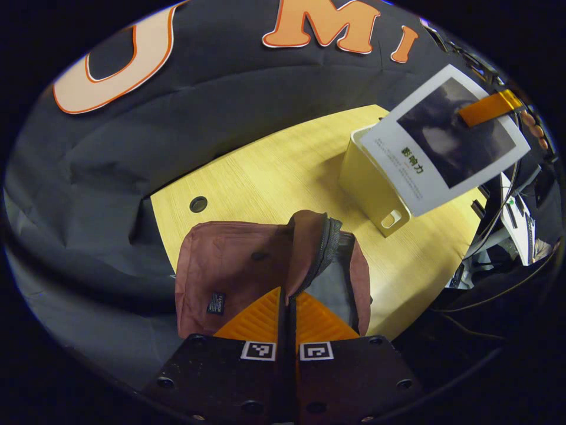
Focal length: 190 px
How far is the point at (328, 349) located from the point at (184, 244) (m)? approximately 0.361 m
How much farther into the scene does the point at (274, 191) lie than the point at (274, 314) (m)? approximately 0.433 m
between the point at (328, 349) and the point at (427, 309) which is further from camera the point at (427, 309)
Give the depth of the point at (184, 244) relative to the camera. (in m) approximately 0.344 m
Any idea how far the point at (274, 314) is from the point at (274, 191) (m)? approximately 0.454 m
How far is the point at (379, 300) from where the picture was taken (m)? approximately 0.375 m
